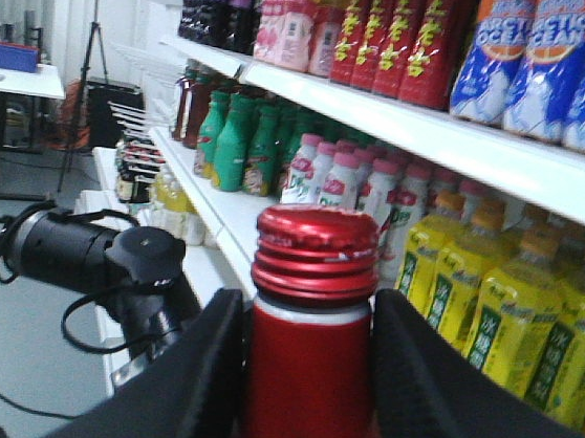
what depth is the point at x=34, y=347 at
Approximately 1962 mm
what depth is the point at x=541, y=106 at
Approximately 417 mm
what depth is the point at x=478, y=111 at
Approximately 489 mm
